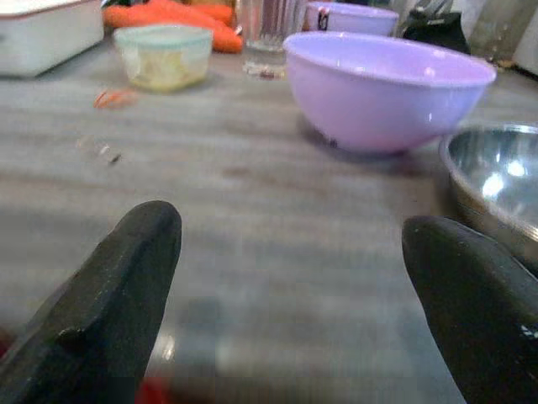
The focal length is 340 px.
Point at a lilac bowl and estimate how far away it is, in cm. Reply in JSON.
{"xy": [378, 94], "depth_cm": 19.0}
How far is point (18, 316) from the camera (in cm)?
11.9
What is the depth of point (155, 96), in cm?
30.1
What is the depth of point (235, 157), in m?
0.22
